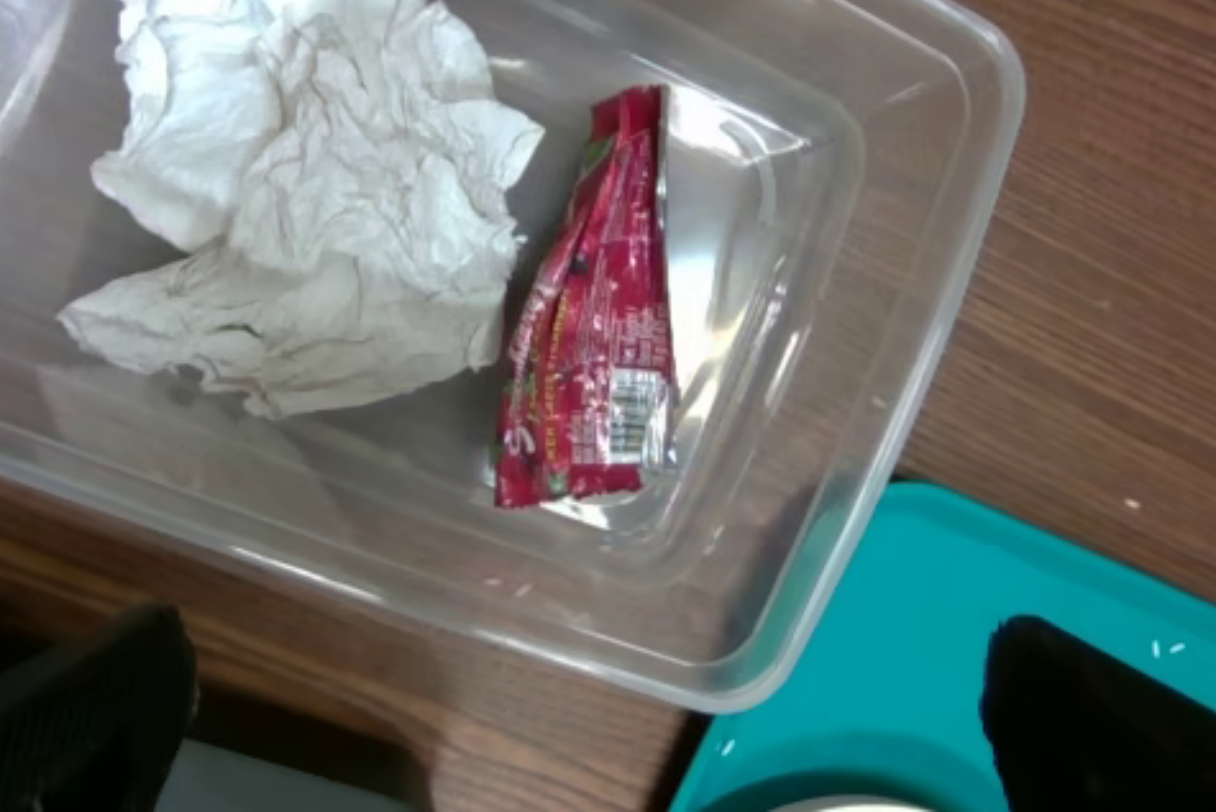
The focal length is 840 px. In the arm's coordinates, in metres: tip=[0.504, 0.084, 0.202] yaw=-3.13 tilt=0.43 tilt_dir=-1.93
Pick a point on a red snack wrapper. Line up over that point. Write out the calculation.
Red snack wrapper: pixel (584, 416)
Going straight down, the gripper lands at: (500, 432)
Offset right in the picture ~ 0.028 m
Offset up in the picture ~ 0.005 m
Picture right, in the arm's axes = (cos(yaw), sin(yaw)) = (cos(-3.13), sin(-3.13)) = (-1.000, -0.012)
Picture up, in the arm's axes = (-sin(yaw), cos(yaw)) = (0.012, -1.000)
Move = offset right * picture right + offset up * picture up = 0.028 * (-1.000, -0.012) + 0.005 * (0.012, -1.000) = (-0.028, -0.005) m
Target = tip + move = (0.504, 0.084) + (-0.028, -0.005) = (0.476, 0.079) m
Length of the move = sqrt((-0.028)**2 + (-0.005)**2) = 0.028 m
Lined up before moving (within 0.02 m)? 0.028 >= 0.02, so no
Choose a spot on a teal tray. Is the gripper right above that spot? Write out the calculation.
Teal tray: pixel (864, 726)
Going straight down, the gripper lands at: (500, 432)
Offset right in the picture ~ 0.144 m
Offset up in the picture ~ -0.124 m
Picture right, in the arm's axes = (cos(yaw), sin(yaw)) = (cos(-3.13), sin(-3.13)) = (-1.000, -0.012)
Picture up, in the arm's axes = (-sin(yaw), cos(yaw)) = (0.012, -1.000)
Move = offset right * picture right + offset up * picture up = 0.144 * (-1.000, -0.012) + (-0.124) * (0.012, -1.000) = (-0.145, 0.122) m
Target = tip + move = (0.504, 0.084) + (-0.145, 0.122) = (0.359, 0.206) m
Length of the move = sqrt((-0.145)**2 + 0.122**2) = 0.189 m
Lined up (within 0.02 m)? 0.189 >= 0.02, so no
